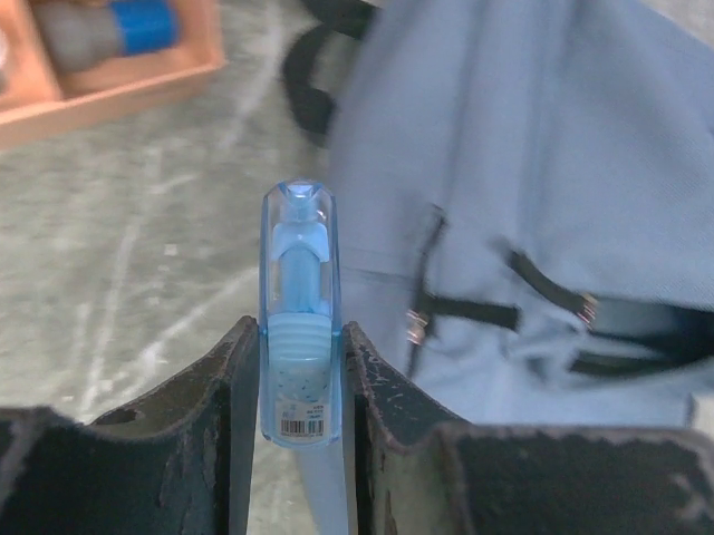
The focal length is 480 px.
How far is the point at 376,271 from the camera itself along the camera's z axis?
244mm

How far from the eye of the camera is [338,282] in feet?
0.46

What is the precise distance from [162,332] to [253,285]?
0.06 m

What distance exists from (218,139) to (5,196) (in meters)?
0.12

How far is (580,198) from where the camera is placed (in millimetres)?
242

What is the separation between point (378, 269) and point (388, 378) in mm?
150

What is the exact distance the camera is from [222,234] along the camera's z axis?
28.7 cm

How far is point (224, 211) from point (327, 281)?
0.17 metres

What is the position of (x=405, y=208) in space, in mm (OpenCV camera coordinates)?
(24, -30, 248)

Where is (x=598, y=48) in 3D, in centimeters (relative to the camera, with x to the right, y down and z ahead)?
(12.5, -11.4, 25.9)

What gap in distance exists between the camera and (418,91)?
0.25 m

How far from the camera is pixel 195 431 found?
0.07 meters

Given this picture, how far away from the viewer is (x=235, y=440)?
0.09 metres

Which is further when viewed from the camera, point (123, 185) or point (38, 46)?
point (123, 185)

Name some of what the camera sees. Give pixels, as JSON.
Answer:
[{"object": "clear blue tube", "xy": [298, 256]}]

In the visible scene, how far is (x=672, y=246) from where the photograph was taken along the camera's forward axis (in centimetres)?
22.7

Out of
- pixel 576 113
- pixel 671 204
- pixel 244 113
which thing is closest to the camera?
pixel 671 204

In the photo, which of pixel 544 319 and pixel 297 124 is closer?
pixel 544 319
